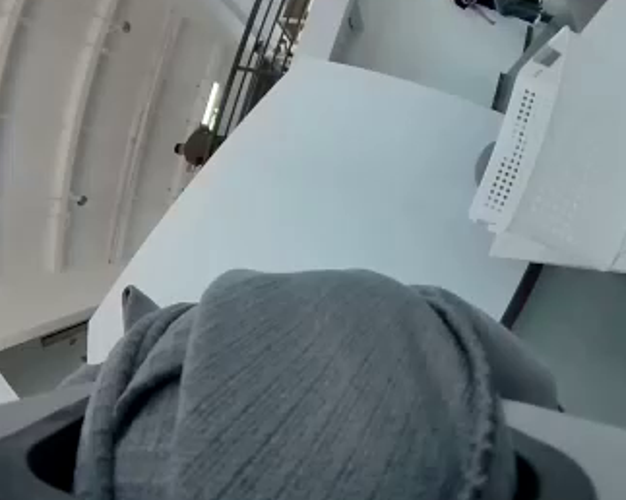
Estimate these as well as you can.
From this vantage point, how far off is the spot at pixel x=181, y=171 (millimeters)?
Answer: approx. 6201 millimeters
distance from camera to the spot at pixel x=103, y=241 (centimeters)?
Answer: approx. 523.2 centimeters
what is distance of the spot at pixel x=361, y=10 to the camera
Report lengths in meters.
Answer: approx. 3.916 meters
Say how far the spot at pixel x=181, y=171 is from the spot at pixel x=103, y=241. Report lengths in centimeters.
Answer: approx. 236.2 centimeters
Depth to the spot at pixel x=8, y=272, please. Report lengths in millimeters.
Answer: approx. 3477 millimeters
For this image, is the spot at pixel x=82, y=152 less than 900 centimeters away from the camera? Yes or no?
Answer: yes
